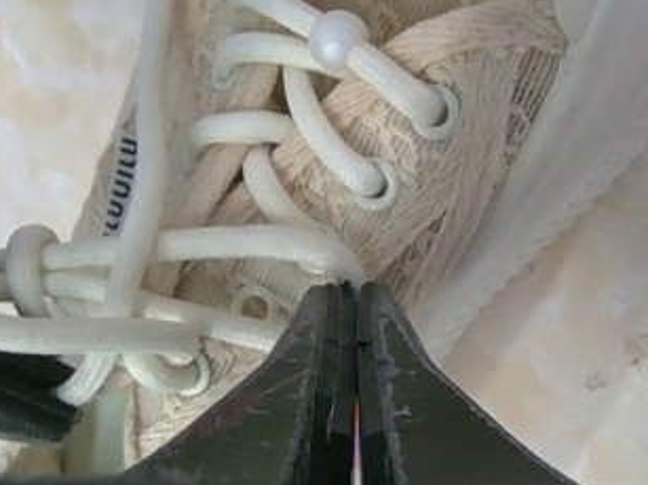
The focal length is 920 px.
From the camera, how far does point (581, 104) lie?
0.443 ft

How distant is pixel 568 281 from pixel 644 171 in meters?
0.029

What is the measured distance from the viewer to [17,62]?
29.6 cm

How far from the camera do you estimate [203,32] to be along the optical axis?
0.556 feet

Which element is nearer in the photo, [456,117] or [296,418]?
[296,418]

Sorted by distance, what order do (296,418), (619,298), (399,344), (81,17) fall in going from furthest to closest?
(81,17) > (619,298) > (399,344) > (296,418)

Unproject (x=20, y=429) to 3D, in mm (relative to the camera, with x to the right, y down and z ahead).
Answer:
(-52, 32, 164)

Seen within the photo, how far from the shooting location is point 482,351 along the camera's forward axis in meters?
0.203

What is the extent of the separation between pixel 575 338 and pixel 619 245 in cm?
2.3

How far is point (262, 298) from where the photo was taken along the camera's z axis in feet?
0.524

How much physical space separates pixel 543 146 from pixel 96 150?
0.174 meters

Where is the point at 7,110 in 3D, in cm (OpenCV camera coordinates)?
(-10.4, -4.4, 30.5)

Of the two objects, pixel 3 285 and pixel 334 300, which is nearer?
pixel 334 300

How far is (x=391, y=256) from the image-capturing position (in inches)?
5.86

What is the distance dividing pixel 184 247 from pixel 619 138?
75 millimetres

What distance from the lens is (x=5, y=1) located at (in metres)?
0.294

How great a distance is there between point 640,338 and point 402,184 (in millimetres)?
66

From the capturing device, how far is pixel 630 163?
164 mm

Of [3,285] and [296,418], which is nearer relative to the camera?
[296,418]

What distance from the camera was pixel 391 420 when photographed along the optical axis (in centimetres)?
8.9

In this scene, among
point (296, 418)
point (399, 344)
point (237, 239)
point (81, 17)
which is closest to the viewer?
point (296, 418)

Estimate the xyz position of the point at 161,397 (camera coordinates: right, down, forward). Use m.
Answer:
(-0.029, 0.027, 0.167)
